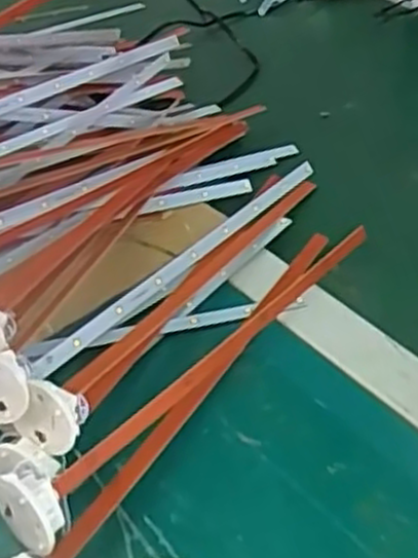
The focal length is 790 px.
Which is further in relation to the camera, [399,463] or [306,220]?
[306,220]

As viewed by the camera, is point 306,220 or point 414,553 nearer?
point 414,553

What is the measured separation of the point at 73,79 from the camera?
561 mm

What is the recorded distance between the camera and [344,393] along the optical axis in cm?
43.6

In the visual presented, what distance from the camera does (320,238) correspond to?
52.9cm

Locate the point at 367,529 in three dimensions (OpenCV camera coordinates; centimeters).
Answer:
(7.4, 11.5, 37.7)

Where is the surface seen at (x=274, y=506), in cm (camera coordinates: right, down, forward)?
(3.2, 10.6, 38.6)

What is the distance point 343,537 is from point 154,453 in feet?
0.319

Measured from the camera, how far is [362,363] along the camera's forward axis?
452mm

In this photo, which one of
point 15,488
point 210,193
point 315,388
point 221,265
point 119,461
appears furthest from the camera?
point 210,193

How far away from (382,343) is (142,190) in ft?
0.598

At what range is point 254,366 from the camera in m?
0.449

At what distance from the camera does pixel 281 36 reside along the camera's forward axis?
78.4 cm

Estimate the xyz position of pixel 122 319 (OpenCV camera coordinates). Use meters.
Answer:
(-0.049, 0.022, 0.461)

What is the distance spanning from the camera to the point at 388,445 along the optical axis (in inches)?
16.23

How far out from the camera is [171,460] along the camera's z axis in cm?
40.6

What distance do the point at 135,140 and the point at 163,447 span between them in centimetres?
23.7

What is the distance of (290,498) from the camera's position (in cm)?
38.8

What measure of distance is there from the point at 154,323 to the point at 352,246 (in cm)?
15.3

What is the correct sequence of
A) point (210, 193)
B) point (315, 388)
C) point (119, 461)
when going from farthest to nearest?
point (210, 193)
point (315, 388)
point (119, 461)

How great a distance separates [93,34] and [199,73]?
99 millimetres

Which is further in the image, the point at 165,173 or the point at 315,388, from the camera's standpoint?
the point at 165,173

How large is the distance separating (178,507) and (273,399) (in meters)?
0.077
